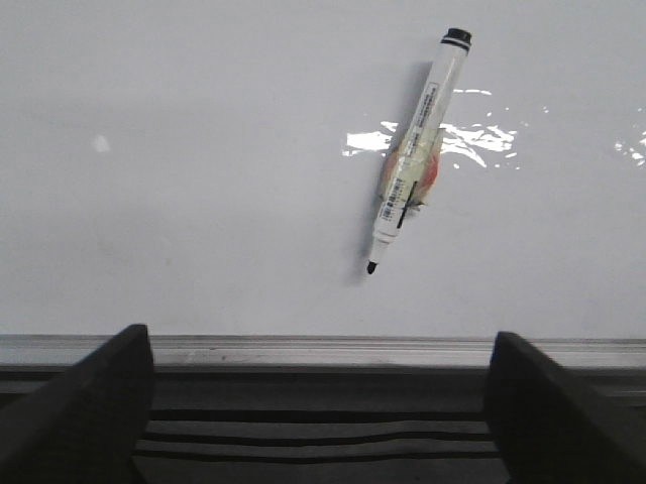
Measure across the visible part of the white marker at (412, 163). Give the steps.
True size ≈ 13.0 cm
Endpoints: (369, 261), (471, 35)
Size in pixels = √((471 − 369)² + (261 − 35)²) = 248 px
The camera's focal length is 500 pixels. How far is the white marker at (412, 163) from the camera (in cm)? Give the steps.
Depth = focal length × true size ÷ size in pixels = 500 × 13.0 ÷ 248 = 26.2 cm
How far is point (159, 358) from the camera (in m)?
0.302
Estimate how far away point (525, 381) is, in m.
0.097
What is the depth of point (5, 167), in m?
0.283
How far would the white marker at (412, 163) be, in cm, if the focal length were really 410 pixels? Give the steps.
Depth = focal length × true size ÷ size in pixels = 410 × 13.0 ÷ 248 = 21.5 cm
